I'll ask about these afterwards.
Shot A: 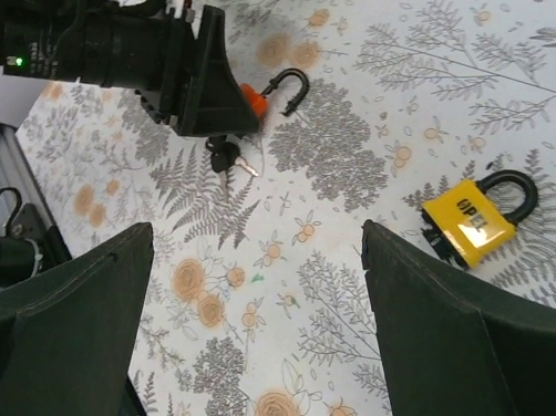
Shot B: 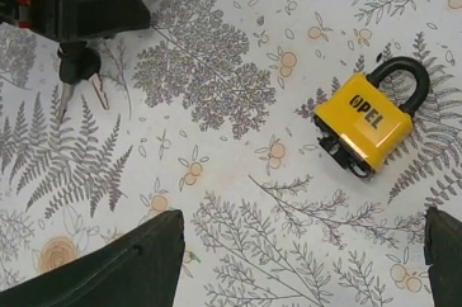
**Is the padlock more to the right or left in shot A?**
Right.

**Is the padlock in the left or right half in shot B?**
Right.

